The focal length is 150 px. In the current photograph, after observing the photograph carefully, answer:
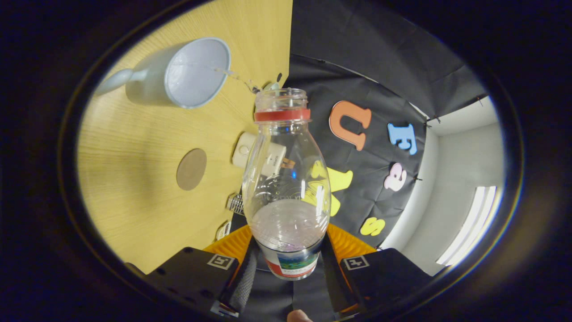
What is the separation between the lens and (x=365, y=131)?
91.0 cm

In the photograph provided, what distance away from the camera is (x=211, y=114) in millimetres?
292

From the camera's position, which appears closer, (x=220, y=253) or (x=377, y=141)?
(x=220, y=253)

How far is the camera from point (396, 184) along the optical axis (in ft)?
3.285

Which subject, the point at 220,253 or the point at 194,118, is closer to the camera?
the point at 220,253

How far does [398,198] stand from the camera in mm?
1030

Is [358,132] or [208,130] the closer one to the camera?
[208,130]

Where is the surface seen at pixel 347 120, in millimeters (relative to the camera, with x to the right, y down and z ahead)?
(383, -357, 881)

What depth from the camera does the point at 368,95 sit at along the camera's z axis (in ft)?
2.828

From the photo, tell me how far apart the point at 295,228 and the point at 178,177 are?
0.961 ft

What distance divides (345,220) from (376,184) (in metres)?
0.387

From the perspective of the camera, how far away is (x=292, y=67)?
2.579 ft

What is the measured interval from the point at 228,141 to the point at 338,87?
85.3 cm

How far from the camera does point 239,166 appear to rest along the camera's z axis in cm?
48.1

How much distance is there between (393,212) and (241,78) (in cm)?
151.1

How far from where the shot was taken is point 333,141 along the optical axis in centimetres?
88.4

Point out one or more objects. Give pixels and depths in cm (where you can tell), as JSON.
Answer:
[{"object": "clear plastic bottle", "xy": [286, 187]}, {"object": "round brown coaster", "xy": [191, 168], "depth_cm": 28.6}, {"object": "ceiling light", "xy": [474, 224]}, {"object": "wooden table", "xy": [134, 201]}, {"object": "black cloth wall", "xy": [381, 78], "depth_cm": 75.0}, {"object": "pale grey cup", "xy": [188, 74]}]

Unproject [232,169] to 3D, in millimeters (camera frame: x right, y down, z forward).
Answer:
(-227, 11, 546)
